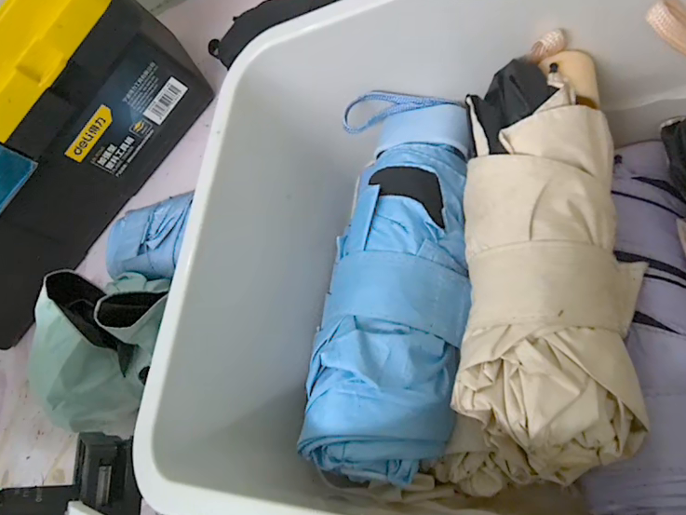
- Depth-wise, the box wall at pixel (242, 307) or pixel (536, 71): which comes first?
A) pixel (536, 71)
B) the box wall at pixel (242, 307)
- A)
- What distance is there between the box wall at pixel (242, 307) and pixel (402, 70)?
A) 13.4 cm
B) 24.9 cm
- A)
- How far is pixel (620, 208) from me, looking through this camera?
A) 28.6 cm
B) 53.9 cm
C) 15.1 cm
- A)
